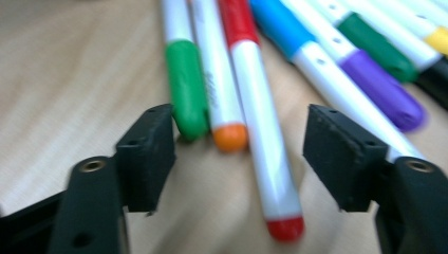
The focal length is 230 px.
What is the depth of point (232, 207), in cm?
9.8
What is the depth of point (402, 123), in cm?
11.2
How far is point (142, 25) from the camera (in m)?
0.130
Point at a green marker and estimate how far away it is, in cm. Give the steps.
Location: (185, 76)
Edge pixels: (168, 71), (201, 67)
Apparent span = √((201 − 168)² + (71 − 67)²) = 33 px
Physical span ≈ 1.6 cm
Distance = focal length × physical span / apparent span = 230 × 1.6 / 33 = 11.2 cm
